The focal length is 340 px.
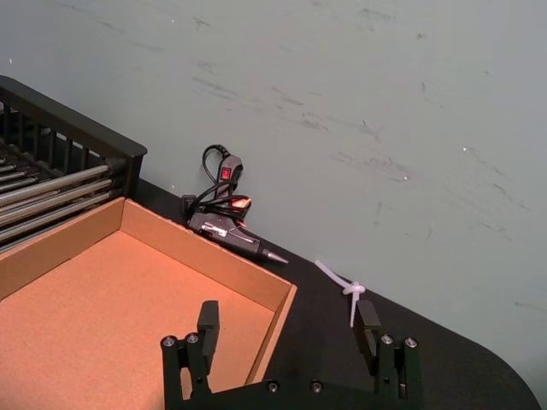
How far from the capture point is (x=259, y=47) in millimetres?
365

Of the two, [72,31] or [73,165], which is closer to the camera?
[73,165]

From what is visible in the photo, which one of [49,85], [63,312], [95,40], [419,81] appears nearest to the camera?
[63,312]

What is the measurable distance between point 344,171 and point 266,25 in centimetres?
17.8

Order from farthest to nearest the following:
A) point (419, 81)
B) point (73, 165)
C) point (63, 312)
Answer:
point (73, 165)
point (419, 81)
point (63, 312)

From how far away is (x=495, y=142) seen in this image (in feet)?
1.083

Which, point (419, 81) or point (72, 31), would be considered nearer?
point (419, 81)

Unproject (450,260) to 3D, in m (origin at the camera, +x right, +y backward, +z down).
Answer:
(0.202, -0.386, 0.059)

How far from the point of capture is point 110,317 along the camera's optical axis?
0.269 m

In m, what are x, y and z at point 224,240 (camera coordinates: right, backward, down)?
(-0.059, -0.387, 0.035)

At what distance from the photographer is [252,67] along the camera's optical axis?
0.374m

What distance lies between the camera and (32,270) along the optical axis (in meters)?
0.265

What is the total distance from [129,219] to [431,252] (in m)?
0.339

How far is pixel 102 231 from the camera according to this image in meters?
0.335

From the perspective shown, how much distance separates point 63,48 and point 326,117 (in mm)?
365

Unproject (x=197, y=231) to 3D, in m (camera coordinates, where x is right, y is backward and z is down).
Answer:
(-0.090, -0.385, 0.024)

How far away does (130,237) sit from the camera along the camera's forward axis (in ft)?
1.177

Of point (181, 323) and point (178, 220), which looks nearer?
point (181, 323)

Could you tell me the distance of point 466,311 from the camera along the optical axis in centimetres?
40.3

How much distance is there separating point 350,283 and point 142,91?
363 mm

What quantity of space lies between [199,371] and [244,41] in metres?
0.340

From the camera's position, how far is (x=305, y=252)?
0.438m

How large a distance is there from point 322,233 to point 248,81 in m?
0.201
